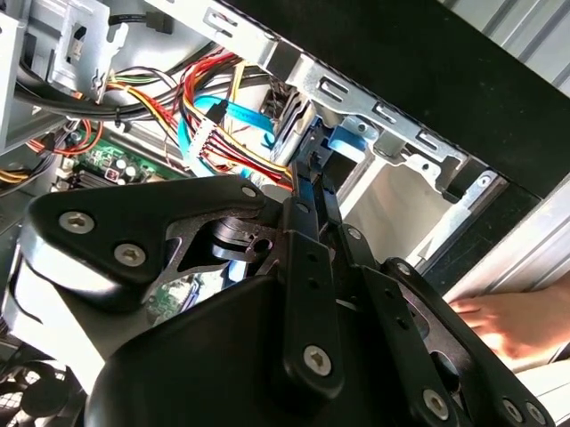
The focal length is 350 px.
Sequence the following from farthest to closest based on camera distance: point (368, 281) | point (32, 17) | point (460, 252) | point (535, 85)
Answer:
point (32, 17) > point (460, 252) > point (535, 85) > point (368, 281)

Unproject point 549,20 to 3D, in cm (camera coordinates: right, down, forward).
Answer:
(20.8, -15.0, 27.2)

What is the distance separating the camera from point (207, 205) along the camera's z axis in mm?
96

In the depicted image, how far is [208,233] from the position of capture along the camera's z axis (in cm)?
10.8

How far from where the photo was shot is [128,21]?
26.1 cm

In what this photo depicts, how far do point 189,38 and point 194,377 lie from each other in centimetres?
27.6

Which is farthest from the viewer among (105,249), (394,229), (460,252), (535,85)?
(394,229)

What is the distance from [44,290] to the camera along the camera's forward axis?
0.069 metres

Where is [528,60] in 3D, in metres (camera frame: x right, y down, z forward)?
(0.201, -0.124, 0.287)

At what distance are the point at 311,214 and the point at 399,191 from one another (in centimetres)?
15.2

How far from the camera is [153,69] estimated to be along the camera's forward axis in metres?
0.264

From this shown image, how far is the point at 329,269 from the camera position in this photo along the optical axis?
9.3cm

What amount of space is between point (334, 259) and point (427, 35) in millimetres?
83

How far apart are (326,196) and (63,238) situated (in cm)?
9.7

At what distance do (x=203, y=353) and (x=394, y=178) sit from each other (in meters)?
0.234

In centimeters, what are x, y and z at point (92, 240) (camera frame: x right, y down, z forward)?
(-3.8, 0.6, 7.0)

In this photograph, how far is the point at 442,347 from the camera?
3.89 inches

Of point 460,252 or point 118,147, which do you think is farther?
point 118,147

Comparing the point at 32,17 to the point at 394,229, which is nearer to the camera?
the point at 394,229

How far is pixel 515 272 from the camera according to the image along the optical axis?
39.3cm

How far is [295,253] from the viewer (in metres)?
0.093

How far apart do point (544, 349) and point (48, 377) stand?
51.1 cm

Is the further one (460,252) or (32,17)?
(32,17)
